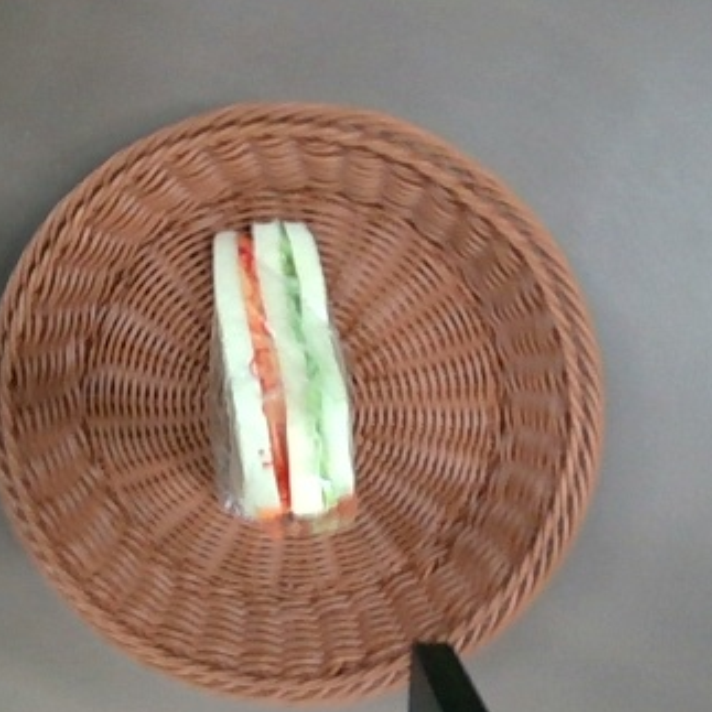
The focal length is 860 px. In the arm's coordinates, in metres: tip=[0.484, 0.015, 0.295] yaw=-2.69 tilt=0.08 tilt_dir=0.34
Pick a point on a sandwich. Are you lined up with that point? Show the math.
Sandwich: pixel (285, 461)
Spot straight below the gripper: (278, 432)
Offset right in the image ≈ 0.002 m
Offset up in the image ≈ -0.011 m
Image right, in the arm's axes = (cos(yaw), sin(yaw)) = (cos(-2.69), sin(-2.69)) = (-0.900, -0.436)
Image up, in the arm's axes = (-sin(yaw), cos(yaw)) = (0.436, -0.900)
Move = offset right × image right + offset up × image up = 0.002 × (-0.900, -0.436) + (-0.011) × (0.436, -0.900) = (-0.007, 0.009) m
Goal = tip + move = (0.484, 0.015) + (-0.007, 0.009) = (0.477, 0.024) m
Distance to move = √((-0.007)² + 0.009²) = 0.011 m
Lined up (within 0.02 m)? 0.011 < 0.02, so yes
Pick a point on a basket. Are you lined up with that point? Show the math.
Basket: pixel (457, 303)
Spot straight below the gripper: (278, 432)
Offset right in the image ≈ 0.082 m
Offset up in the image ≈ 0.046 m
Image right, in the arm's axes = (cos(yaw), sin(yaw)) = (cos(-2.69), sin(-2.69)) = (-0.900, -0.436)
Image up, in the arm's axes = (-sin(yaw), cos(yaw)) = (0.436, -0.900)
Move = offset right × image right + offset up × image up = 0.082 × (-0.900, -0.436) + 0.046 × (0.436, -0.900) = (-0.054, -0.077) m
Goal = tip + move = (0.484, 0.015) + (-0.054, -0.077) = (0.430, -0.062) m
Distance to move = √((-0.054)² + (-0.077)²) = 0.094 m
Lined up (within 0.02 m)? 0.094 ≥ 0.02, so no
